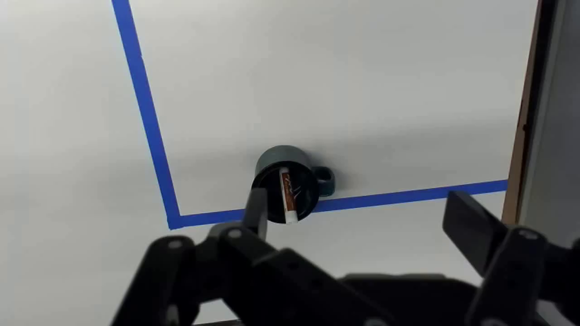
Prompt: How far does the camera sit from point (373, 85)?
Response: 21.0 in

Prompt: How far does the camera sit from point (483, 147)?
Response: 23.2 in

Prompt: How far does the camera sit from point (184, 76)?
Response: 20.0 in

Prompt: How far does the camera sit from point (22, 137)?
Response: 20.7 in

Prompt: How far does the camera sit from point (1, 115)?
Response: 20.1 in

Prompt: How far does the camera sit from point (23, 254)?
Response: 23.8 in

